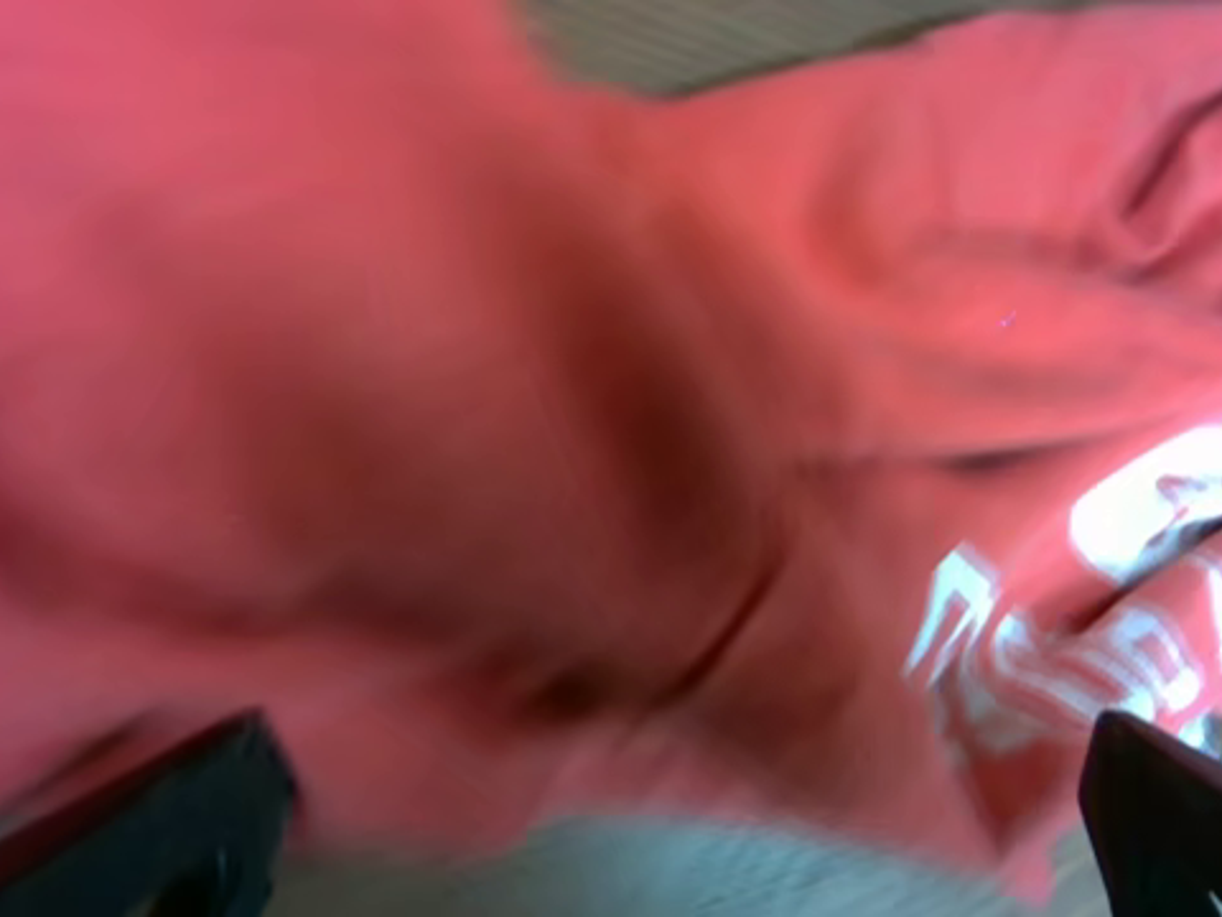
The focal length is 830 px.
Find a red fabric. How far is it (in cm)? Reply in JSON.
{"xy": [653, 449], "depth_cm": 13.7}
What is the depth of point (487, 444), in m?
0.12
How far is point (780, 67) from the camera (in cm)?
14.5
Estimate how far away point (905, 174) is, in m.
0.16
